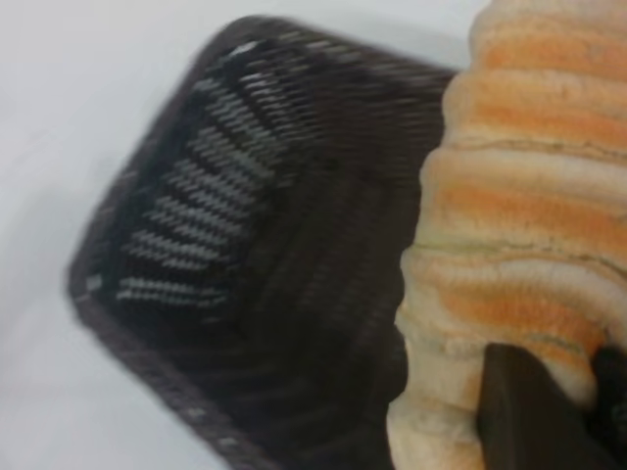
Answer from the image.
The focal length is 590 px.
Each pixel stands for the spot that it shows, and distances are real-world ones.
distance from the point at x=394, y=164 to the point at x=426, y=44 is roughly 0.092 m
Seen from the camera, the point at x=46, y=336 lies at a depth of 0.478 m.
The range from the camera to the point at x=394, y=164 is 0.377 m.
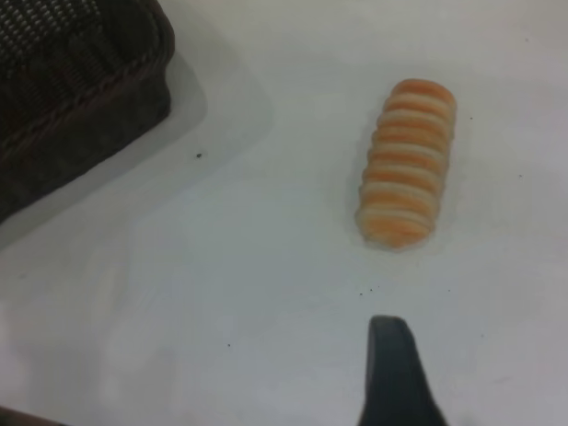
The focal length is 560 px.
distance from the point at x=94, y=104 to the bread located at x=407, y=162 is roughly 0.244 m
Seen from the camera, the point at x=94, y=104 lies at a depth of 0.428 m.
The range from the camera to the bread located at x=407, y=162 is 0.439 m.
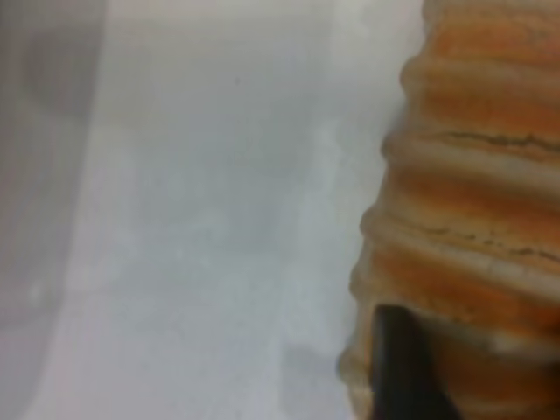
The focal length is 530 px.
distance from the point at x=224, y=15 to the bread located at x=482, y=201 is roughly 0.094 m
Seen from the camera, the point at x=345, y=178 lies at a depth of 0.155 m.
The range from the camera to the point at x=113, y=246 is 0.171 m.
